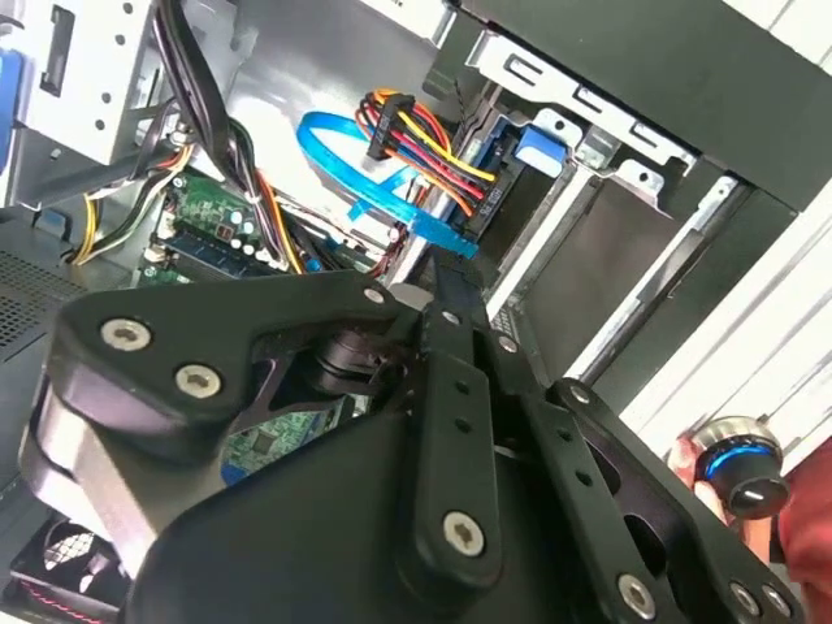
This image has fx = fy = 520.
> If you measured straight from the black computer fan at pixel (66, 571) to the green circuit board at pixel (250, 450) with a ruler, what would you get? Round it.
0.14m
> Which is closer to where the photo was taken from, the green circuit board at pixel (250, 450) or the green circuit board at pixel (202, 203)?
The green circuit board at pixel (202, 203)
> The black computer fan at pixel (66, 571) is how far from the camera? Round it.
0.33m
